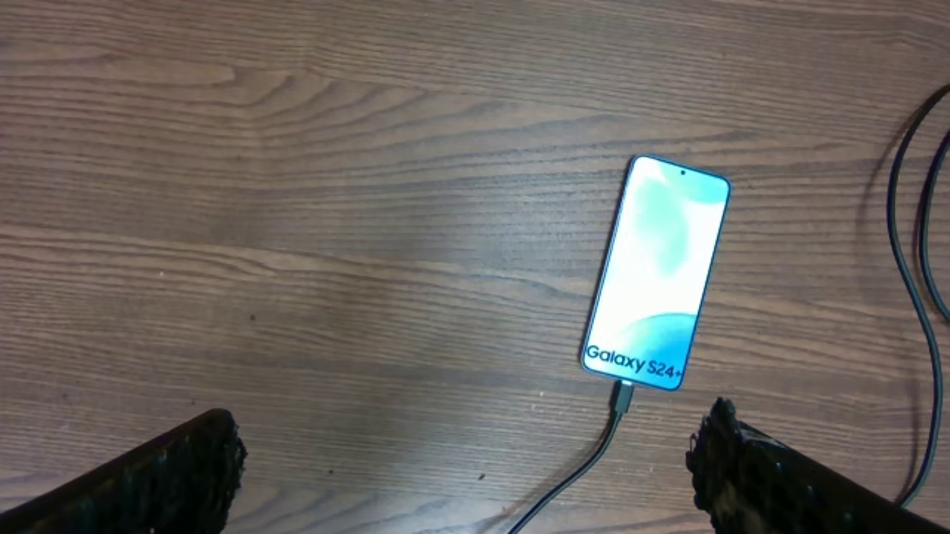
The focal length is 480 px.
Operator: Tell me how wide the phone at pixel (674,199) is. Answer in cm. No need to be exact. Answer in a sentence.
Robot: The breadth of the phone at pixel (674,199) is about 7 centimeters.
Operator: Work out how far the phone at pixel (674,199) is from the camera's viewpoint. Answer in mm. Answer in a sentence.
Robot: The estimated depth of the phone at pixel (674,199) from the camera is 340 millimeters.
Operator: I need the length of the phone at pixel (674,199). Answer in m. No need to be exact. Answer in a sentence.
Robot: The actual length of the phone at pixel (674,199) is close to 0.16 meters.
